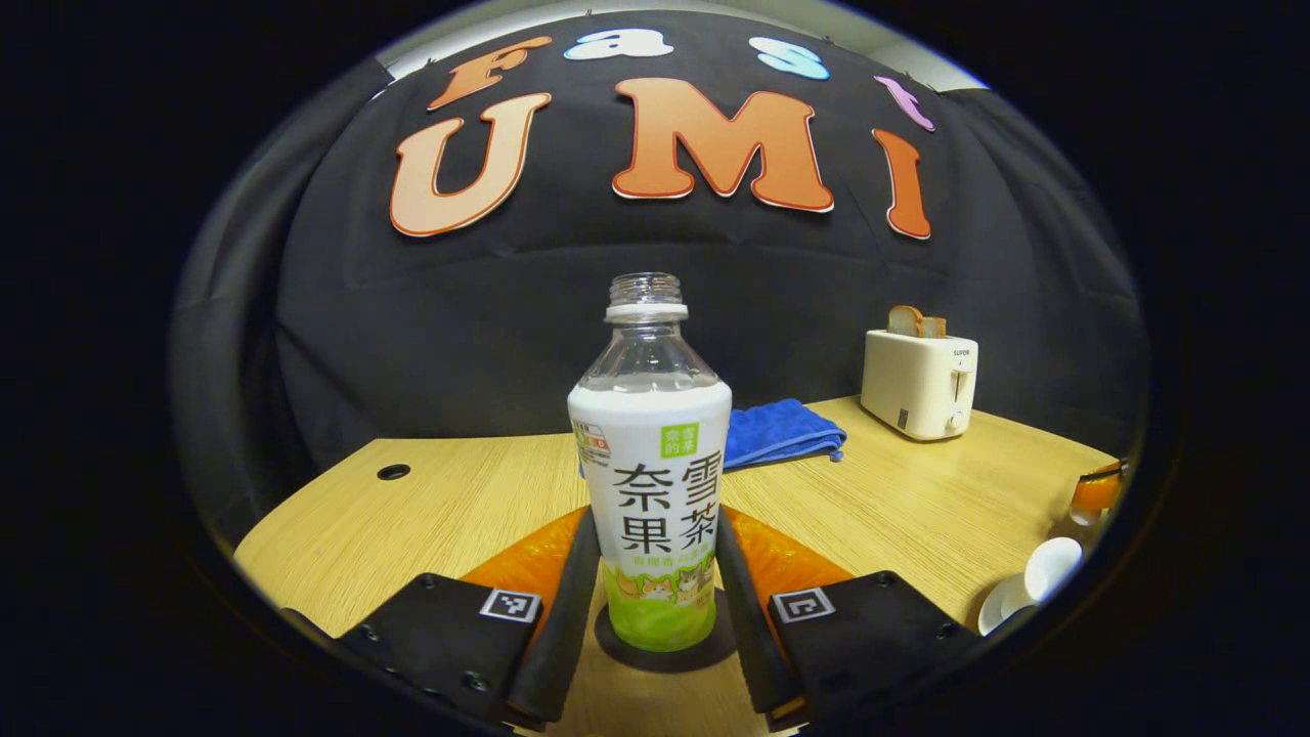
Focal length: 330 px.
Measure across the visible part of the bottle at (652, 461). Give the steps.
True size: about 5.2 cm
Endpoints: (579, 456), (722, 467)
Size in pixels = sqrt((722 - 579)^2 + (467 - 456)^2) = 143 px
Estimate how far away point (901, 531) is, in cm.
20.6
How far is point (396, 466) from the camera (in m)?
0.352
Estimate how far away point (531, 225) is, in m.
0.405
